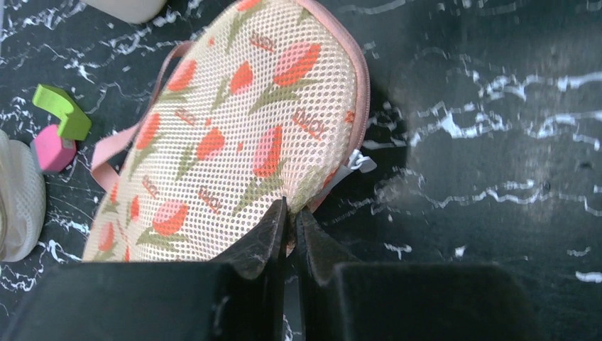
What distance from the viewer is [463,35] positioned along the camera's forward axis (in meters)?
0.179

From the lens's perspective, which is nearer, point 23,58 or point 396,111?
point 396,111

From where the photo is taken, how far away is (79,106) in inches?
13.69

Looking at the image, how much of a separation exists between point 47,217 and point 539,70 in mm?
493

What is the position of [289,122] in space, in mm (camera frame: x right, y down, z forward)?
(-3, -23, 142)

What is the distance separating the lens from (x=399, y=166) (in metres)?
0.193

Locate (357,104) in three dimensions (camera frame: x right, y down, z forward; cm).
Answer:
(2.6, -2.9, 13.0)

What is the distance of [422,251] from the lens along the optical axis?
0.185 m

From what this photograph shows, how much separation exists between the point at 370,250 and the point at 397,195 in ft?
0.129

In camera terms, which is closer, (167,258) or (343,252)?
(343,252)

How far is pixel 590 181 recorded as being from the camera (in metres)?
0.152

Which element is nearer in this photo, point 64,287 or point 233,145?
point 64,287

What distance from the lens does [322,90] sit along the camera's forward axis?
0.135 meters

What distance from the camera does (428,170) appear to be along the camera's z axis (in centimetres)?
18.5

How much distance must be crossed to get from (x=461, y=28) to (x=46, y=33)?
47.4cm

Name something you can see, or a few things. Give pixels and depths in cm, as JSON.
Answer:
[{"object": "pink block", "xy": [51, 145], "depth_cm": 33.5}, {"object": "green block", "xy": [64, 110], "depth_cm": 34.6}]

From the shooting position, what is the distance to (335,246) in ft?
0.302

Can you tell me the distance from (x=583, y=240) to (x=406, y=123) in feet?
0.350
